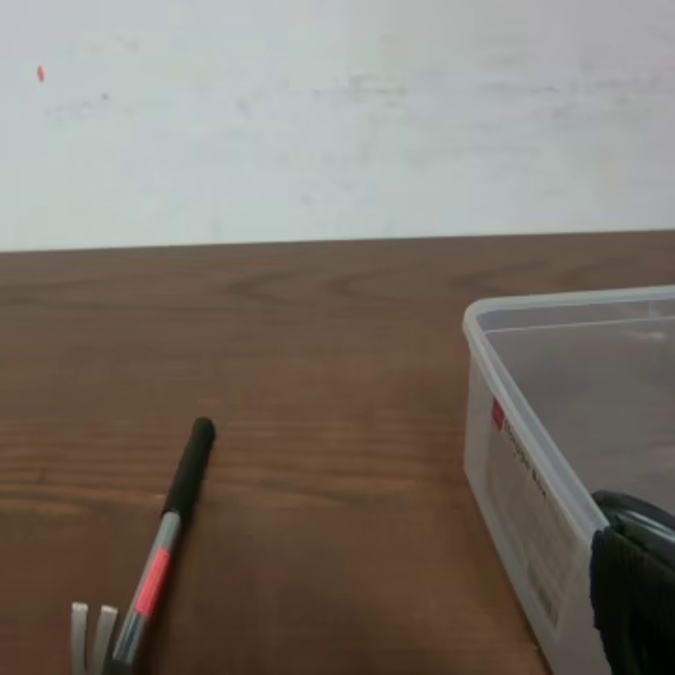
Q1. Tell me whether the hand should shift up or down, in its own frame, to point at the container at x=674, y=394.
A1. Down.

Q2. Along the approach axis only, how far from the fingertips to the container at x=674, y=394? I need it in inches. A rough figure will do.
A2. 9 inches.

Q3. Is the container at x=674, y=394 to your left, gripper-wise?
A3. No.

